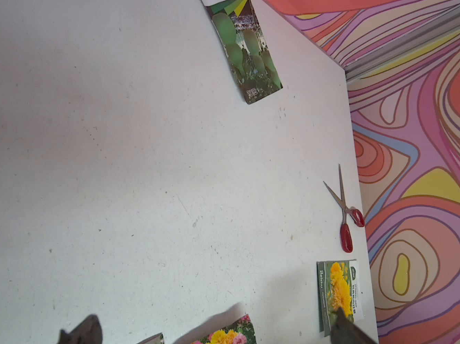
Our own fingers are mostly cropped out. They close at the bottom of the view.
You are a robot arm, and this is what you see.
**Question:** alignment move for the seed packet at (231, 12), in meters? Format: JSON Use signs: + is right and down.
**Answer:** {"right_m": 0.026, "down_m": -0.160}

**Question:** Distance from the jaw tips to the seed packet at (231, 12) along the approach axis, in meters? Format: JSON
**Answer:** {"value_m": 0.345}

